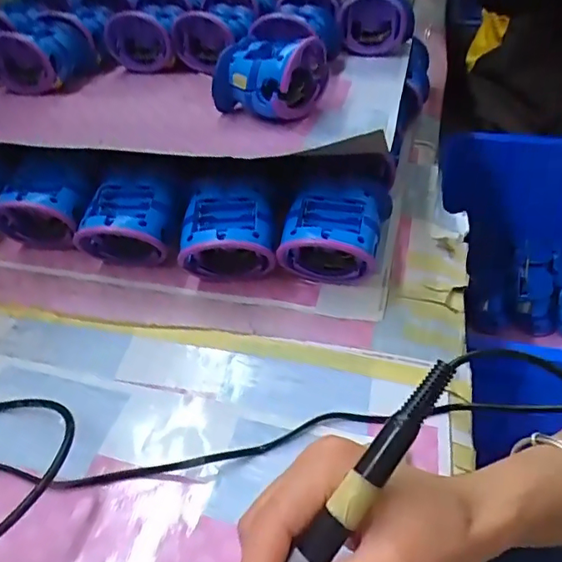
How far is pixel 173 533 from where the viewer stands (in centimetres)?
31.8

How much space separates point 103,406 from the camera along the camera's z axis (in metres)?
0.389

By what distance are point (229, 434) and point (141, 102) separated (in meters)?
0.372

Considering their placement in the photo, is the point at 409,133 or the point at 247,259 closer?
the point at 247,259

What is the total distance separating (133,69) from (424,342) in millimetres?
467

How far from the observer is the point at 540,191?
89.3 centimetres

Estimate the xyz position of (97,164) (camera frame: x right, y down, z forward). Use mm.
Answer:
(-162, -103, 478)

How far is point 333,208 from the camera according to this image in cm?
46.0

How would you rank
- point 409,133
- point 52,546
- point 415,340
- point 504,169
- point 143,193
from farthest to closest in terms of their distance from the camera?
point 504,169, point 409,133, point 143,193, point 415,340, point 52,546

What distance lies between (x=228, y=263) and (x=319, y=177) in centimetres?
10.8

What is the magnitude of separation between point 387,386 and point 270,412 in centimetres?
8.7

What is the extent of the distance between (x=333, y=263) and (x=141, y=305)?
0.170 meters

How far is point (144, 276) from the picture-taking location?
49.8 cm

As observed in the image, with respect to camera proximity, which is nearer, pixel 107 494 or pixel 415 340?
pixel 107 494

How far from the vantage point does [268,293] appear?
0.468 metres

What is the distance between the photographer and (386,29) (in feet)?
2.245

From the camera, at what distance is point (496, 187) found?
0.895m

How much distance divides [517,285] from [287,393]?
662 millimetres

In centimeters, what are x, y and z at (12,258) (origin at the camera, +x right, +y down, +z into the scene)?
(-26.0, -2.2, 52.3)

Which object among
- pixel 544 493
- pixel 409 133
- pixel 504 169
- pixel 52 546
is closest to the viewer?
pixel 544 493

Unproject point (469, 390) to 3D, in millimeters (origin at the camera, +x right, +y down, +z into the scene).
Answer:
(138, 80, 397)

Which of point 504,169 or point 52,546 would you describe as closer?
point 52,546

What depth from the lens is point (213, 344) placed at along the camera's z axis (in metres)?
0.428
